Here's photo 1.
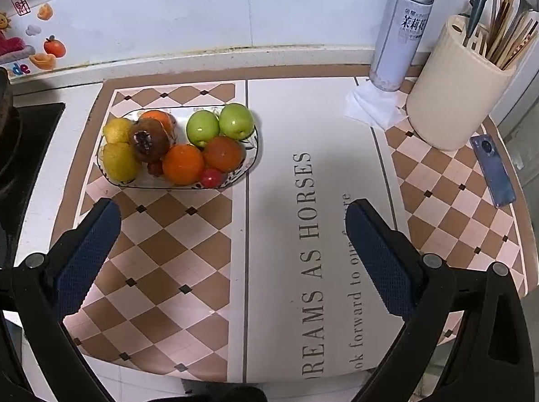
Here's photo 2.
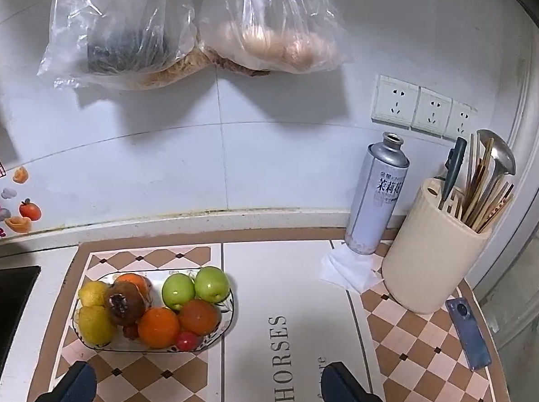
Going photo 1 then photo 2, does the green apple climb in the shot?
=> no
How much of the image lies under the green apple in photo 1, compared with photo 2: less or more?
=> more
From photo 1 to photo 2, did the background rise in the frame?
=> no
